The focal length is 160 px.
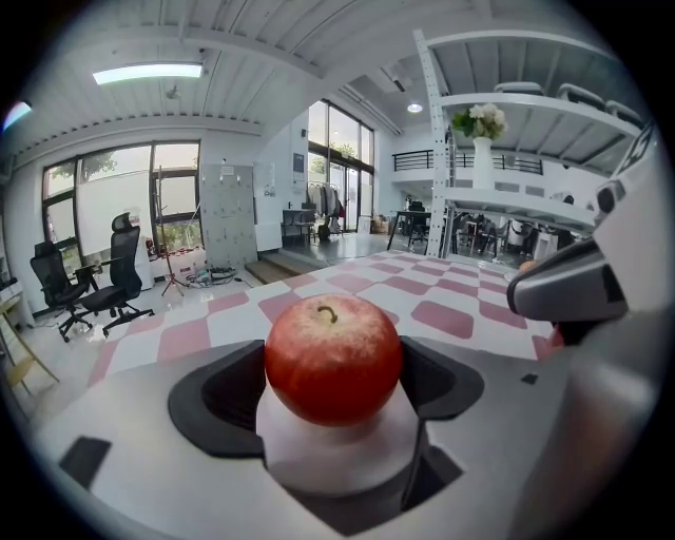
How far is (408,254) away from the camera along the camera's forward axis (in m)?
0.55

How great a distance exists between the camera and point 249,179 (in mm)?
2301

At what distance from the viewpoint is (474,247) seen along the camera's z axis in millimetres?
3301

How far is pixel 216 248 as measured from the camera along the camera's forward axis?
86.48 inches

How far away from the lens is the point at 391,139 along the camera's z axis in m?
5.33

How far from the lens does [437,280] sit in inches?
12.81

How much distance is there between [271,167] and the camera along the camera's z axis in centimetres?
267.7

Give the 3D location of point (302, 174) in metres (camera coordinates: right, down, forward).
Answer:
(-0.832, -2.207, 3.452)

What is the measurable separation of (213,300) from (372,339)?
0.27 meters

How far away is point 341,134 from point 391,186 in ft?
9.27

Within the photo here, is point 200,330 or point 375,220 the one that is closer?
point 200,330

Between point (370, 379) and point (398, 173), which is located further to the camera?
point (398, 173)

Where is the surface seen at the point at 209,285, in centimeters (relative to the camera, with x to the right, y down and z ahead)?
(-178.8, 26.2, 187.6)

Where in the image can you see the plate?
(338,459)

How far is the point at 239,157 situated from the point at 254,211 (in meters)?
1.14

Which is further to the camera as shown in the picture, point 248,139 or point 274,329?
point 248,139

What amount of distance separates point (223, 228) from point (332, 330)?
287.3 centimetres

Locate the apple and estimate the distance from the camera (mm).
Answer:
(332, 360), 78 mm

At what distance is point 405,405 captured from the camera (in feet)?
0.28
